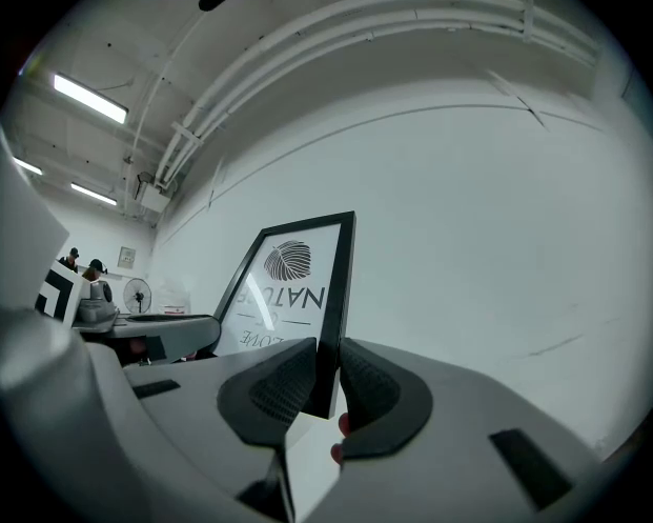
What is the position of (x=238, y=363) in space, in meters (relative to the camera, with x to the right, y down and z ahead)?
(-0.045, 0.051, 0.066)

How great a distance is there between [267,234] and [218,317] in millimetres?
120

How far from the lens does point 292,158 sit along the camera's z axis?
2.732ft

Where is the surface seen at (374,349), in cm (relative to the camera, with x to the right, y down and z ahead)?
(2.9, 5.3, 8.6)

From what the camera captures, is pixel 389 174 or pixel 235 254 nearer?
pixel 389 174

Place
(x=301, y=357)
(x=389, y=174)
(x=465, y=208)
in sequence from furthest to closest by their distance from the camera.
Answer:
(x=389, y=174) > (x=465, y=208) > (x=301, y=357)

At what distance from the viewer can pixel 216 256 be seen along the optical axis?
1000 millimetres

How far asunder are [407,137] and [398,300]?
0.682 m

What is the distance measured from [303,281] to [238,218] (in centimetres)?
103.3

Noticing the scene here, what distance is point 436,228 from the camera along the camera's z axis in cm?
44.3

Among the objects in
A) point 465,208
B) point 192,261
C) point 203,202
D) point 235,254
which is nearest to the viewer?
point 465,208

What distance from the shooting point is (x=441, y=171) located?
1.513ft

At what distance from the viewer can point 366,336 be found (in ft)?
1.570

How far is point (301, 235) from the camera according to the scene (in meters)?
0.180

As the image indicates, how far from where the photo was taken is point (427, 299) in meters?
0.421

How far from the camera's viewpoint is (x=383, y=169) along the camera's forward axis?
56.6 centimetres

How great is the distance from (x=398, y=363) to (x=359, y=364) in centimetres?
2.3

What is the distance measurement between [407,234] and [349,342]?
48.3 centimetres

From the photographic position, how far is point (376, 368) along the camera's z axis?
6.7 cm

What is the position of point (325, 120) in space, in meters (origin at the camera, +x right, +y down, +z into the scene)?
(-0.009, -0.889, 0.806)

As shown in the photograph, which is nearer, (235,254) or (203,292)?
(235,254)

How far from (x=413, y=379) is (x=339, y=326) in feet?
0.216

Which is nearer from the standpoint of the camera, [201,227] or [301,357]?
[301,357]
